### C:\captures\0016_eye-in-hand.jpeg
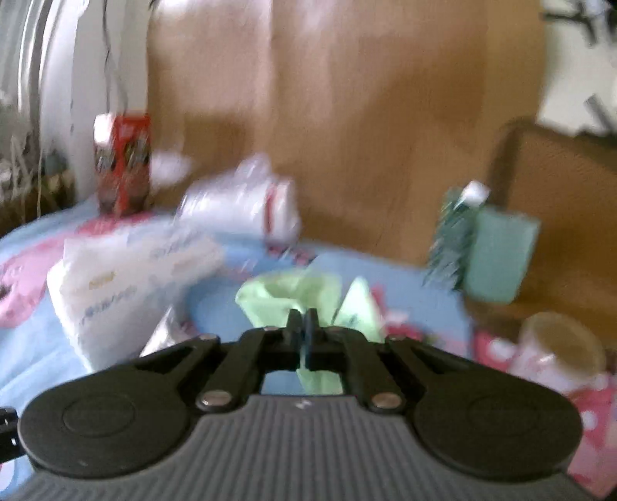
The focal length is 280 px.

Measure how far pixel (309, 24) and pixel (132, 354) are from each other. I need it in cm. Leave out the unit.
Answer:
47.4
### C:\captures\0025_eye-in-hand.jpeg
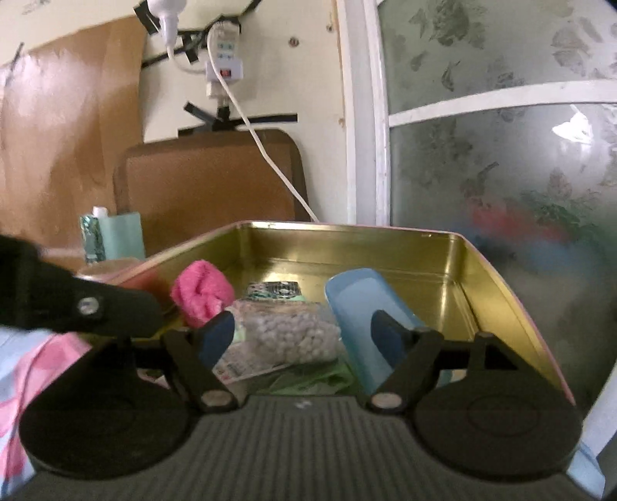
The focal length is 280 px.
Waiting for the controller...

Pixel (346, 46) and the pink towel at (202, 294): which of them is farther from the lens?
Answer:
pixel (346, 46)
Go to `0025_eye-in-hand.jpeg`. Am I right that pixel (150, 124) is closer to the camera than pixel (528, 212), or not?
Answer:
no
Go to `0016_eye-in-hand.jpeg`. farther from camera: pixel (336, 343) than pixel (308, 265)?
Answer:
no
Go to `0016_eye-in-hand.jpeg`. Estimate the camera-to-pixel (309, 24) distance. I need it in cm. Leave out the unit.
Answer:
34.2
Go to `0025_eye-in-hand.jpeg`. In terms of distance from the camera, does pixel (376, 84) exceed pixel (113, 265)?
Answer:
yes
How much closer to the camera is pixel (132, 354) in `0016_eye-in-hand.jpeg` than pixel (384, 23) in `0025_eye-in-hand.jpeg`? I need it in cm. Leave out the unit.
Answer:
23.3
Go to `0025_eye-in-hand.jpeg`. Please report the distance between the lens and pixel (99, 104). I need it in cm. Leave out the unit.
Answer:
41.1
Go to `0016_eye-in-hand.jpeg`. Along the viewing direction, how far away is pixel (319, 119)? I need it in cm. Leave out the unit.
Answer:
40.2
